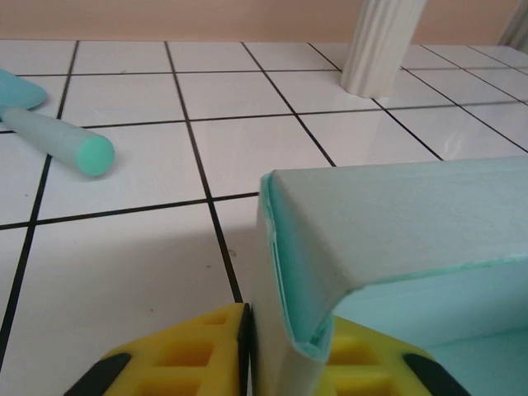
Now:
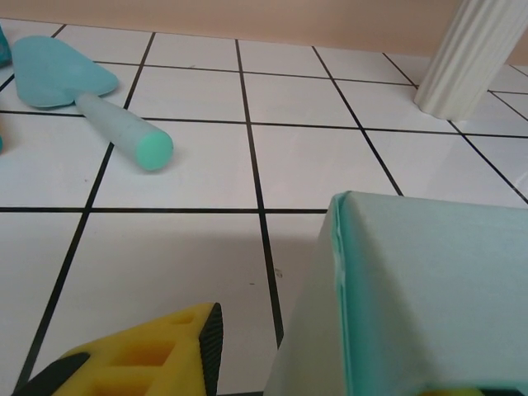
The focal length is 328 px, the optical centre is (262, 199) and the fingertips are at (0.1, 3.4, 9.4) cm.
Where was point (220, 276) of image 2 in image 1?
[178, 265]
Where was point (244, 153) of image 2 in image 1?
[187, 149]
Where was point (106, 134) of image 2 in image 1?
[41, 147]
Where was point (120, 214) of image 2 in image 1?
[69, 222]
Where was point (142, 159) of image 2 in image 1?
[84, 166]
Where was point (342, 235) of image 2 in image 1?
[272, 205]
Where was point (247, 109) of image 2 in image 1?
[184, 107]
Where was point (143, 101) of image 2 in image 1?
[76, 110]
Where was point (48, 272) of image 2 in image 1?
out of view
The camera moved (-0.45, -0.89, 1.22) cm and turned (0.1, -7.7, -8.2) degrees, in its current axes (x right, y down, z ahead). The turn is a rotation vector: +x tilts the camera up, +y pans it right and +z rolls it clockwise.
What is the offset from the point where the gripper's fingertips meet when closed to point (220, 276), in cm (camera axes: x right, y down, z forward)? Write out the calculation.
Match in image 1: (178, 265)
Lens distortion: small
Corrected for the turn = (178, 265) rotated by (-0.1, 7.7, 8.2) degrees = (215, 255)
Parallax in y = 255 - 276 = -21 px
Pixels from centre = 255 - 199 = 56 px
Depth = (focal length × move down - pixels from centre × move ahead) / parallax = (328 × (-0.89) - 56 × 1.22) / (-21) = (-291.92 - 68.32) / (-21) = -360.24 / (-21) = 17.2 cm
Right of the camera = (x - centre x) × depth / focal length = (220 - 262) × 17.2 / 328 = -2.2 cm
Down from the camera = (y - centre y) × depth / focal length = (276 - 199) × 17.2 / 328 = 4.0 cm
Offset = (right, down, depth) - fingertips = (-2.2, 4.0, 17.2) - (0.1, 3.4, 9.4) = (-2.3, 0.6, 7.8) cm
Between the fingers? no
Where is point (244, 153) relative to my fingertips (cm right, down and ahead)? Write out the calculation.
Match in image 1: (187, 149)
Lens distortion: small
Corrected for the turn = (187, 149) rotated by (-0.1, 7.7, 8.2) degrees = (240, 144)
Parallax in y = 144 - 153 = -9 px, too small to triangulate
Depth by eye ≈ 23.9 cm
Right of the camera = (x - centre x) × depth / focal length = (244 - 262) × 23.9 / 328 = -1.3 cm
Down from the camera = (y - centre y) × depth / focal length = (153 - 199) × 23.9 / 328 = -3.4 cm
Offset = (right, down, depth) - fingertips = (-1.3, -3.4, 23.9) - (0.1, 3.4, 9.4) = (-1.4, -6.8, 14.5) cm
Between the fingers? no
